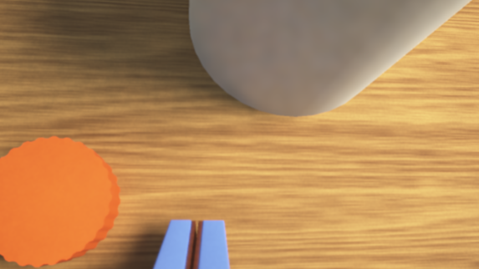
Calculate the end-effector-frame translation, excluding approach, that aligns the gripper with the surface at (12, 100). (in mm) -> For the TCP to aim directly at the surface at (12, 100), the required in-plane correction is 60 millimeters left and 27 millimeters up.
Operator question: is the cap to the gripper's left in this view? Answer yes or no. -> yes
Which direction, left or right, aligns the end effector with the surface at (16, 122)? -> To center on the surface at (16, 122), the arm must translate left.
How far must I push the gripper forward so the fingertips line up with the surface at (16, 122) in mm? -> The forward distance from the fingertips along the gripper's pointing direction to the surface at (16, 122) is 26 millimeters.
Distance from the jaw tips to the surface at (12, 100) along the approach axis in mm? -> Along where the gripper points, the separation between its tips and the surface at (12, 100) is 31 millimeters.
